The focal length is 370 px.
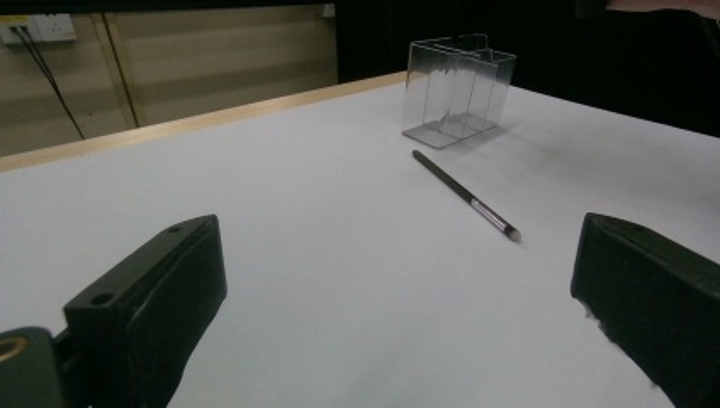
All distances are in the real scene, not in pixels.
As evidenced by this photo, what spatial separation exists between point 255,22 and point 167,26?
1.109ft

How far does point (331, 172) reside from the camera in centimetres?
34.8

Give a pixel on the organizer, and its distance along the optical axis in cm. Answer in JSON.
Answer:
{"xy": [457, 90], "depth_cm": 37.1}

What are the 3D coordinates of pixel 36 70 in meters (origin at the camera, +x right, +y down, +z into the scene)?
(-0.966, -0.399, 1.090)

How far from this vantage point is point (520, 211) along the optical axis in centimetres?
30.9

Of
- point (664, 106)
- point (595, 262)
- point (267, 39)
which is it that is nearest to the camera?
point (595, 262)

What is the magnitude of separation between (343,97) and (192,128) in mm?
208

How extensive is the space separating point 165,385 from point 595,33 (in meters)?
1.022

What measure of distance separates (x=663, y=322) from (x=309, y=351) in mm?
159

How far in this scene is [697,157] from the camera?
416 millimetres

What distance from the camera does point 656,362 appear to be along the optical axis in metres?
0.069

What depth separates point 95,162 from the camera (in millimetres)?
343

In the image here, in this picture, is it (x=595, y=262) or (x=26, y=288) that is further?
(x=26, y=288)

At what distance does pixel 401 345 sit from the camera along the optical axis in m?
0.197

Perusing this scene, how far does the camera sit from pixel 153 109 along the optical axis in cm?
138.1

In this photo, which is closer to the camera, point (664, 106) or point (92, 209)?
point (92, 209)

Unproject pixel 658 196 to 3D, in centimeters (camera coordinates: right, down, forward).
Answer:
(27.7, -0.8, 34.1)

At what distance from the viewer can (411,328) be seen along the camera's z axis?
206 mm

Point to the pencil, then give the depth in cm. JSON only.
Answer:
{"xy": [466, 194], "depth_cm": 31.7}
